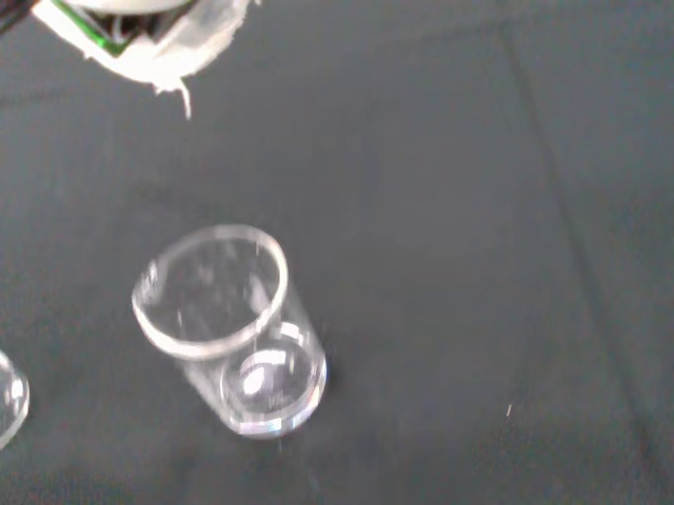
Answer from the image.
Query: Between the surface at column 122, row 249 and the surface at column 484, row 379, which is at greater depth?
Result: The surface at column 122, row 249.
Query: what is distance of the surface at column 160, row 130 to the camera
Report lengths in inches.
Result: 20.4in.
Query: Which of the surface at column 362, row 264 and the surface at column 143, row 198 is the camera farther from?
Result: The surface at column 143, row 198.
